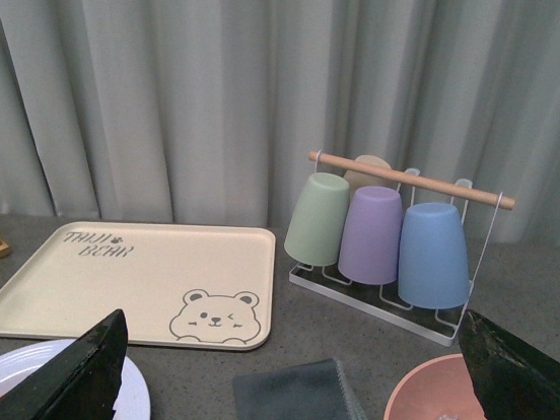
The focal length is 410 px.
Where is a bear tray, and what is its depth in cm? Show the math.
Location: (131, 275)
Edges: (11, 277), (272, 290)
Apparent size = √((272 - 11)² + (290 - 277)²) = 261 px
Actual size ≈ 38.4 cm
Depth = focal length × actual size / apparent size = 410 × 38.4 / 261 = 60.3 cm
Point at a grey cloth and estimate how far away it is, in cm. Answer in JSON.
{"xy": [297, 412], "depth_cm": 40.0}
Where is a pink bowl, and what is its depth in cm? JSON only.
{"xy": [424, 408], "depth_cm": 34.9}
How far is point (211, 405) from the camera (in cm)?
41.7
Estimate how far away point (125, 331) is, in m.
0.101
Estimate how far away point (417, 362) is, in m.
0.469
